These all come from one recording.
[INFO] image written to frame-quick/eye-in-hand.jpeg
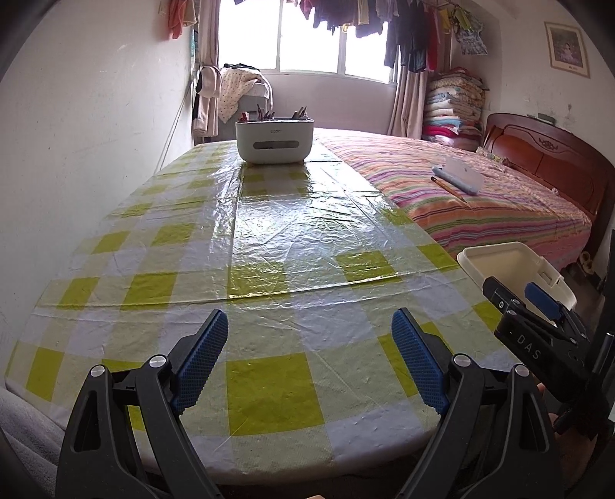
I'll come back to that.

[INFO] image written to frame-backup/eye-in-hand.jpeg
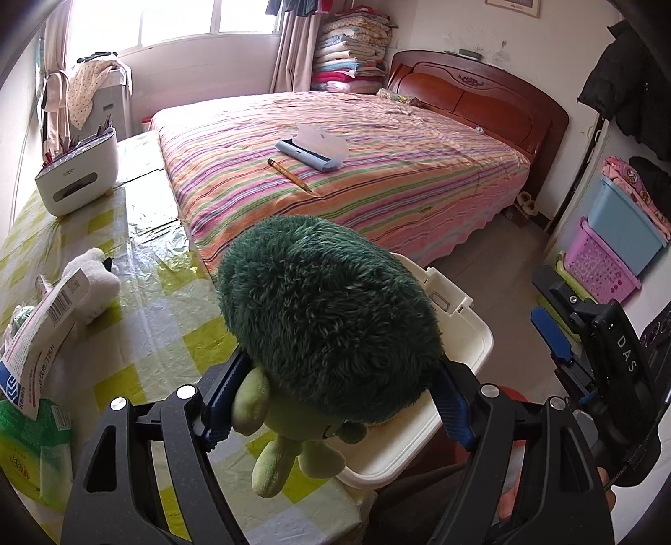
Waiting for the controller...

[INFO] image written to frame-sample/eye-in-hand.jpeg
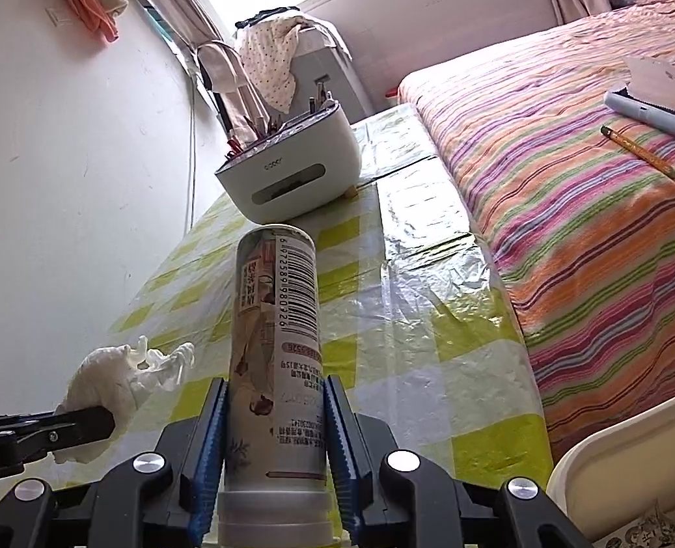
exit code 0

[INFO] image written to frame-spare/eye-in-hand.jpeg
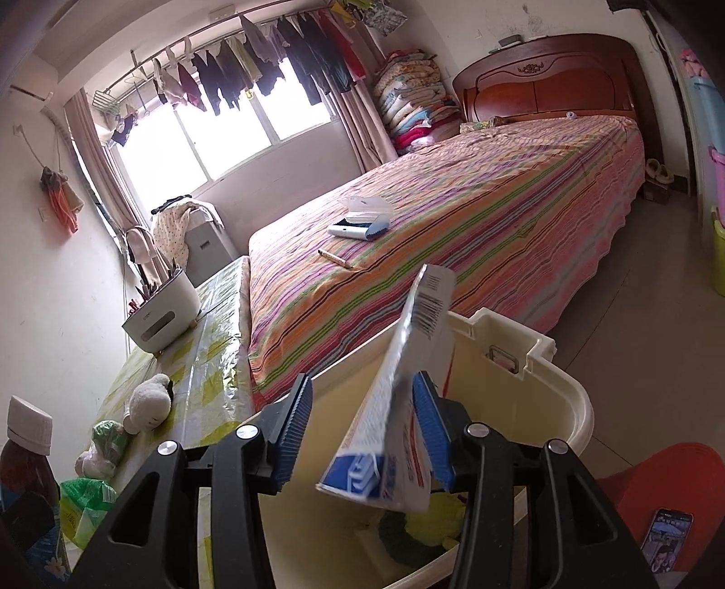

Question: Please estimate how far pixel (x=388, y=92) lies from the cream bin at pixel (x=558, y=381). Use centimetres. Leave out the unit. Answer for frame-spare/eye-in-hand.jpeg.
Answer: 293.7

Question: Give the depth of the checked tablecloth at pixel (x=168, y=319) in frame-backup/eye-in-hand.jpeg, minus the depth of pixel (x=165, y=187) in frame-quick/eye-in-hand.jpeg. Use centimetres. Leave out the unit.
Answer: -24.6

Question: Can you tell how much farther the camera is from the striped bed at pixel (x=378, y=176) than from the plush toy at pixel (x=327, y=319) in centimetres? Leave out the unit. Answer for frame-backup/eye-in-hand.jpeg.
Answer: 40.8

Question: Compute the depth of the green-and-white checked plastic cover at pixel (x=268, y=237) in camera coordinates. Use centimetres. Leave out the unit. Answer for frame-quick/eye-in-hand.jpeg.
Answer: 28.8

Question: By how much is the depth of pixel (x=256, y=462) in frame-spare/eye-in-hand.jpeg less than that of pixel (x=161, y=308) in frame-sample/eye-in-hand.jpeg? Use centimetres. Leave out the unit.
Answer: 47.7

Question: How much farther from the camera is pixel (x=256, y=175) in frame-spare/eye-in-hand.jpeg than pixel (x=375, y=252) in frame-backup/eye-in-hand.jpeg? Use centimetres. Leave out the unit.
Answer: 231.8

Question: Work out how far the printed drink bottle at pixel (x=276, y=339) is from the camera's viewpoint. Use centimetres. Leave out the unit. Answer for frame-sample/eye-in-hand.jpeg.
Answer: 11.2

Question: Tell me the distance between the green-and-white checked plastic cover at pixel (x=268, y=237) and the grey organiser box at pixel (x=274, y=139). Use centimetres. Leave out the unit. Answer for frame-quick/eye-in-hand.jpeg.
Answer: 35.5

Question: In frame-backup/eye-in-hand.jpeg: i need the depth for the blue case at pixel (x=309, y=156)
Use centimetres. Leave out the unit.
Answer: 45.3

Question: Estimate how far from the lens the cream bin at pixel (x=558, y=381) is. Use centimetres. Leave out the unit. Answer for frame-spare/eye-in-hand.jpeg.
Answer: 12.7

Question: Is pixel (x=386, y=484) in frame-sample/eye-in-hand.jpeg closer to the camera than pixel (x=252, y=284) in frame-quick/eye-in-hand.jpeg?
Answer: Yes

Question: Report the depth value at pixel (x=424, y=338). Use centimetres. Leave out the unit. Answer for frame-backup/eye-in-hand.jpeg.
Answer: 8.5

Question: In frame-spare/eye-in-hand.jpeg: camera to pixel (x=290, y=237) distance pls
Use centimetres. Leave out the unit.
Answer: 81.2

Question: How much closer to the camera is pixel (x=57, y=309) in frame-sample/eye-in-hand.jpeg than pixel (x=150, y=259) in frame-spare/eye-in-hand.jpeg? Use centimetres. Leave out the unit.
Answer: 71.3

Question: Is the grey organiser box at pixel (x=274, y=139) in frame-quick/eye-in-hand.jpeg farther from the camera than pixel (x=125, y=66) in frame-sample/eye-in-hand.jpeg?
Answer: No

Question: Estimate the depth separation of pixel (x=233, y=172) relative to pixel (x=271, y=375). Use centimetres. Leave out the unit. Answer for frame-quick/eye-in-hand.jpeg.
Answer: 39.2

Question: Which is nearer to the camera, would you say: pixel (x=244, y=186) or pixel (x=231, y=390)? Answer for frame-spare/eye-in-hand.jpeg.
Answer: pixel (x=231, y=390)

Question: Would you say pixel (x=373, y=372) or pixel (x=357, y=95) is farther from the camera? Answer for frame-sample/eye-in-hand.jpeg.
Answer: pixel (x=357, y=95)

